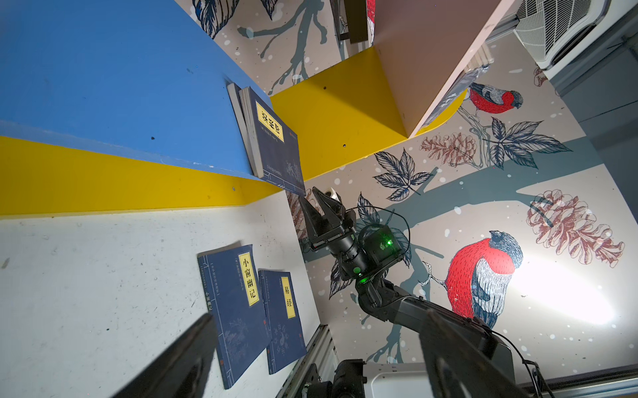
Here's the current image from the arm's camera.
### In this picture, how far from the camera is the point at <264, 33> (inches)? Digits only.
22.2

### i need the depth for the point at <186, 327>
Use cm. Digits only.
30.4

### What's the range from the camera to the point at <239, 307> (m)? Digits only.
0.398

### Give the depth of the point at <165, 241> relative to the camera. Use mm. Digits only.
318

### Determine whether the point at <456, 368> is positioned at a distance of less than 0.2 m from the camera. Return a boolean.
true

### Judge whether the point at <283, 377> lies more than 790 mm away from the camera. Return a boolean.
false

